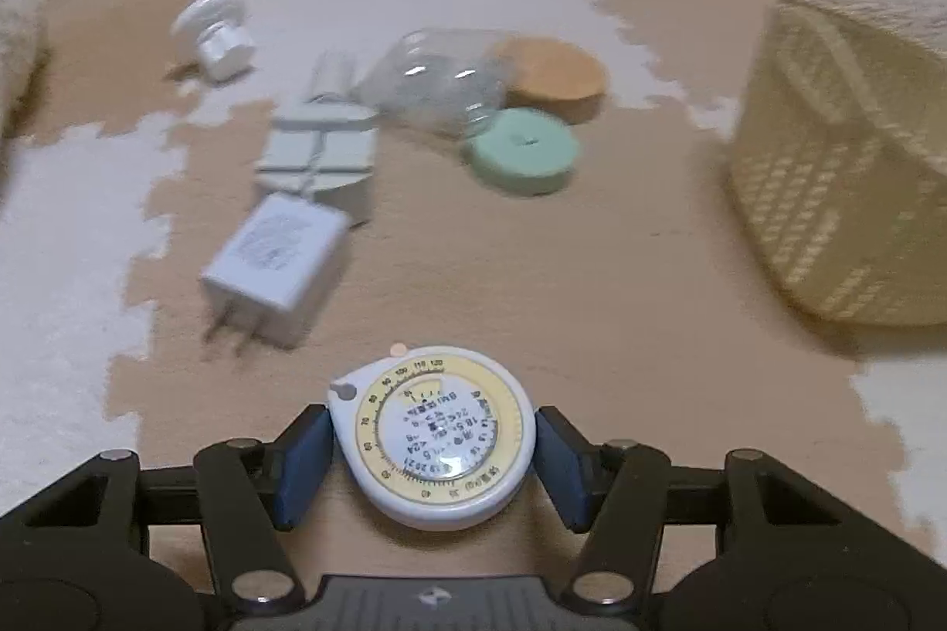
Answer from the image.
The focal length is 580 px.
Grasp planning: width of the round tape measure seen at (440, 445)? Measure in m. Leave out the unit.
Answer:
0.049
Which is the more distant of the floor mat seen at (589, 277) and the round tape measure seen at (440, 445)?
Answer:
floor mat
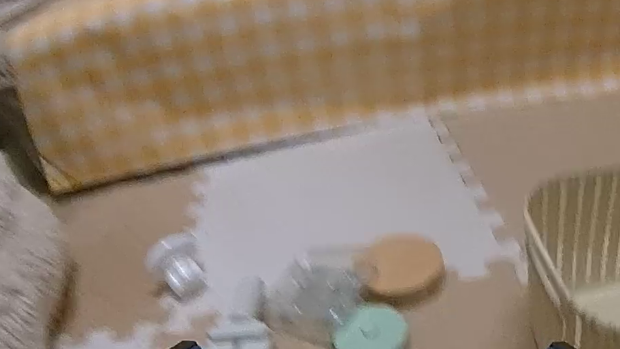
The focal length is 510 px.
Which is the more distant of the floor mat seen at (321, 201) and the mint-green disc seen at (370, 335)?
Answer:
floor mat
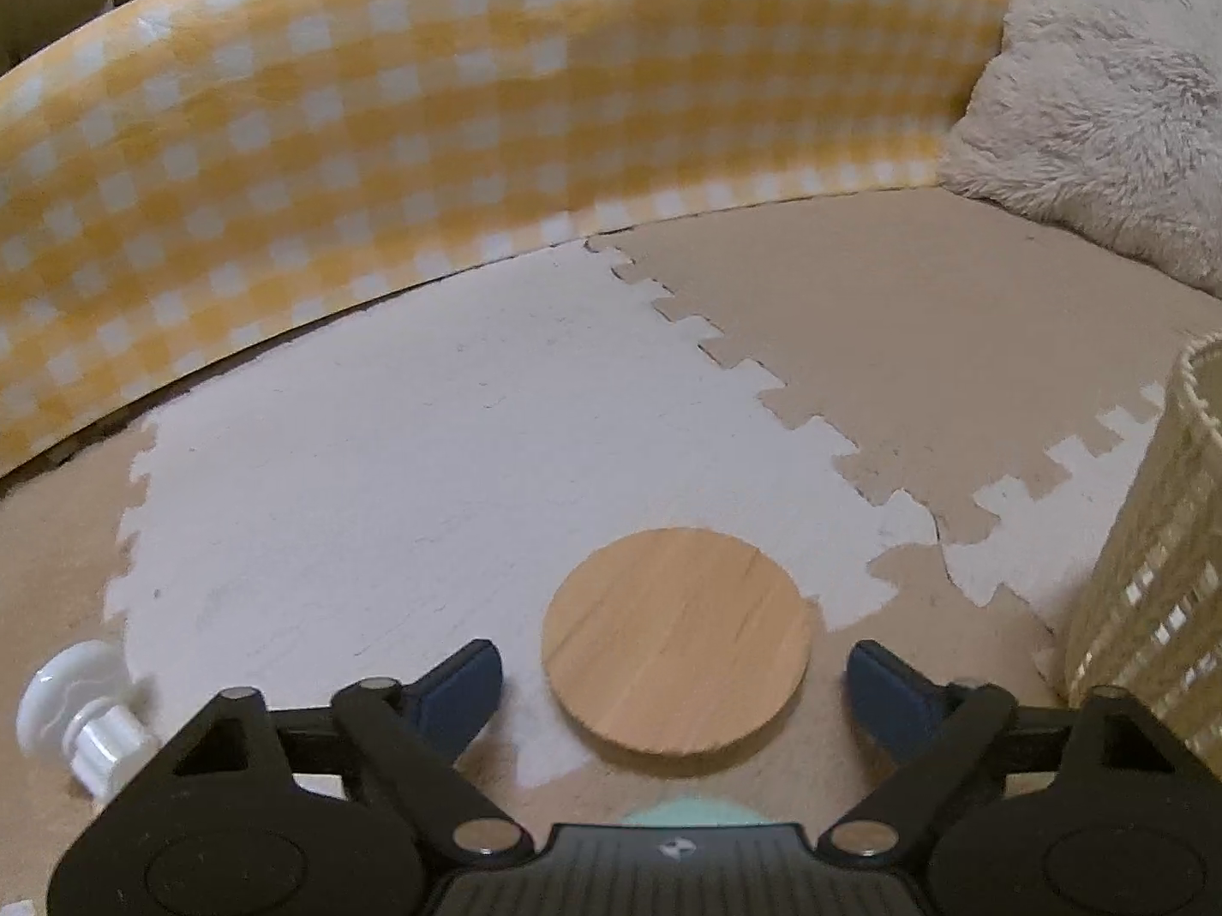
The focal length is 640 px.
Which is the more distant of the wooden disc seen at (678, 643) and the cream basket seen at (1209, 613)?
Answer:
wooden disc
